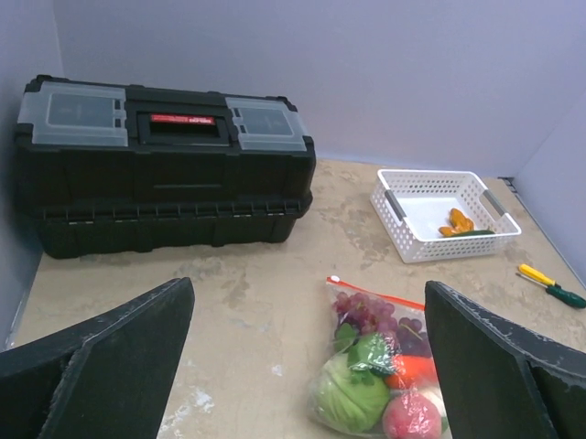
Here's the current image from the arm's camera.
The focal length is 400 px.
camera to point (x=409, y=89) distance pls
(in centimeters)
about 90.5 centimeters
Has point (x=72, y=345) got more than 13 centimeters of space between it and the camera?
no
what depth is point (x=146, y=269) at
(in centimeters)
about 65.2 centimeters
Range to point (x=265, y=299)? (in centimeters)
about 66.3 centimeters
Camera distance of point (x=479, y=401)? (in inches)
about 3.6 inches
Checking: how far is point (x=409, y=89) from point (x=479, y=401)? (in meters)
about 0.915 meters
